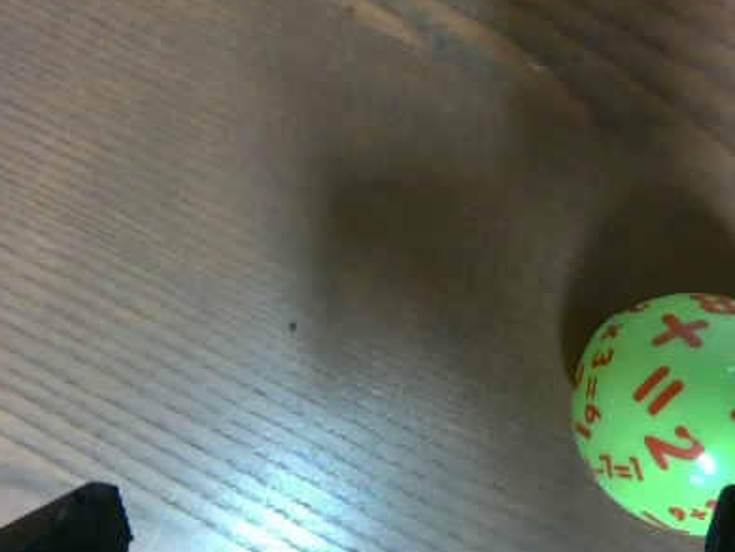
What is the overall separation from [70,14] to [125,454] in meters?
0.151

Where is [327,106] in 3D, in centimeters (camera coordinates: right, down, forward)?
(-1.3, -5.7, 21.1)

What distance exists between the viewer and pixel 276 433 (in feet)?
0.677

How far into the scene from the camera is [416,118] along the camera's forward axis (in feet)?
0.687

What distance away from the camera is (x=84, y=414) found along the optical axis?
210 millimetres

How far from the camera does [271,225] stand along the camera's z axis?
0.690 feet

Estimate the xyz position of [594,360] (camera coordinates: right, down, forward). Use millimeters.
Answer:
(64, 24, 168)

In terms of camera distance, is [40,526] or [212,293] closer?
[40,526]

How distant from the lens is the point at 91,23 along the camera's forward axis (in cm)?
21.7

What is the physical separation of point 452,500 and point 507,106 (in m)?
0.134

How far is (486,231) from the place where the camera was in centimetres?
20.6

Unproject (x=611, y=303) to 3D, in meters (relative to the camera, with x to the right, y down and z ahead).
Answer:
(0.082, 0.009, 0.202)

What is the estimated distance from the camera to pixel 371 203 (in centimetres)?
20.9

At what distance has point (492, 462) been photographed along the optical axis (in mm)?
202

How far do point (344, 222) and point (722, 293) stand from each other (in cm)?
13.1

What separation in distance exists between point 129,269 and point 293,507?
0.319ft

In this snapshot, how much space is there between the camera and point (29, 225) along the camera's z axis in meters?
0.215

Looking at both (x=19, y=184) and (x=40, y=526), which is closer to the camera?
(x=40, y=526)

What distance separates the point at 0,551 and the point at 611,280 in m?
0.183

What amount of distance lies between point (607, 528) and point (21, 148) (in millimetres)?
236
